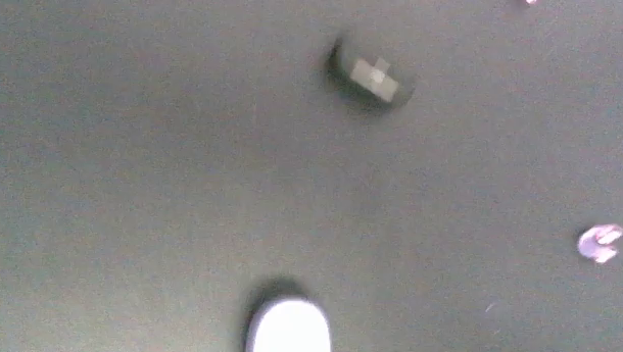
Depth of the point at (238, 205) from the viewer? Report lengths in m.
0.264 meters

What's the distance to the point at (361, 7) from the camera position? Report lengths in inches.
12.9 inches

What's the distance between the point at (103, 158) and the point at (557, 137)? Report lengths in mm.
362 millimeters

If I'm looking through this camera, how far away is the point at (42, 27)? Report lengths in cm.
23.6 centimeters

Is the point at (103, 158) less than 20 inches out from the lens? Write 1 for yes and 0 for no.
1

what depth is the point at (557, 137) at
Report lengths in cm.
39.1 centimeters

